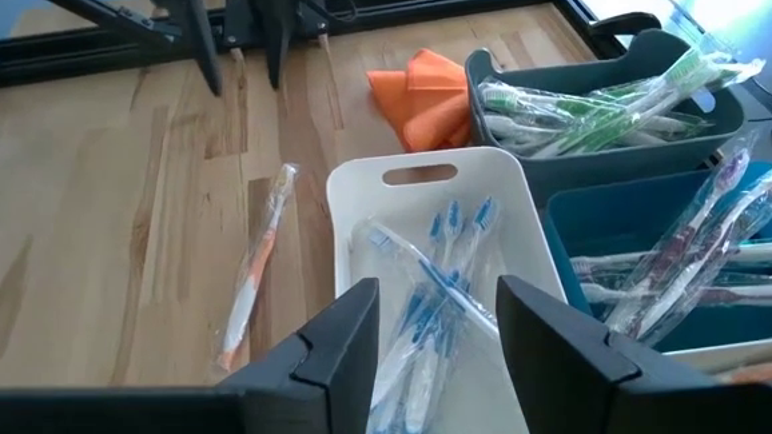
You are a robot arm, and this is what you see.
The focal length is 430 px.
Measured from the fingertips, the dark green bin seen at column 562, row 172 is 237 mm away.
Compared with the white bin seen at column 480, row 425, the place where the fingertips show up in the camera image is higher.
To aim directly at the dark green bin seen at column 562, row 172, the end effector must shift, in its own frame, down.
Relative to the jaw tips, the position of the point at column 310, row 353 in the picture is lower.
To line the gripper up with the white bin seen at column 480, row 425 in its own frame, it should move 38 mm right and 164 mm down.
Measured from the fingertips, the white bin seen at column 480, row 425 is 203 mm away.
